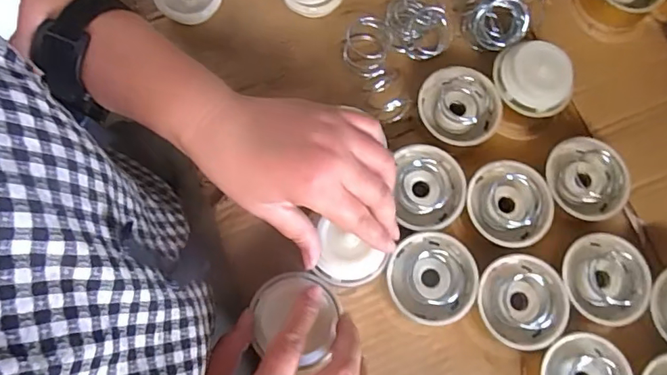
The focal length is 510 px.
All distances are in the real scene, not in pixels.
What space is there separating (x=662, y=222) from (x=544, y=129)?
0.401 feet

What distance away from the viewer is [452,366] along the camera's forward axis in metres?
0.39

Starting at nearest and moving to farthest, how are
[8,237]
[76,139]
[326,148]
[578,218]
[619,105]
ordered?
[8,237] → [76,139] → [326,148] → [578,218] → [619,105]

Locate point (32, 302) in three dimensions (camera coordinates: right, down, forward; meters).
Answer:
(-0.119, 0.046, 0.201)

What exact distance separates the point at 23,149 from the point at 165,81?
120 mm

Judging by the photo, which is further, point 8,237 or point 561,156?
point 561,156

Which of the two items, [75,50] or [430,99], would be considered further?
[430,99]

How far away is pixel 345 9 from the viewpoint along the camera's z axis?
0.47 meters

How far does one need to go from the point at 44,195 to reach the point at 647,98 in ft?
1.56

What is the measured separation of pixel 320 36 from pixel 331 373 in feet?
0.95

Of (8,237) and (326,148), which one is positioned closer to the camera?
(8,237)

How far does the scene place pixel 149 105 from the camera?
1.032 feet

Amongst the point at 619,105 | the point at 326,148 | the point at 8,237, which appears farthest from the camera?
the point at 619,105

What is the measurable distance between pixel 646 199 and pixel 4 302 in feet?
1.49

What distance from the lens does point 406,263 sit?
396mm

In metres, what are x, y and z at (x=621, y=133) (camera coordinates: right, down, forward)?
(0.250, -0.047, 0.441)

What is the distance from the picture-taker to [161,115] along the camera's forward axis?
1.027ft

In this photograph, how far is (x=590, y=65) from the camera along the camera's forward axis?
0.46 metres

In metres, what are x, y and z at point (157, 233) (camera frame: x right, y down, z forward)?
(-0.108, 0.028, 0.311)

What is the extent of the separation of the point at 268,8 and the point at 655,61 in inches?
13.98

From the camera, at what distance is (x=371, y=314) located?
0.40 metres

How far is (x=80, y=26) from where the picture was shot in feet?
1.09

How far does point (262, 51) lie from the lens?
1.450ft
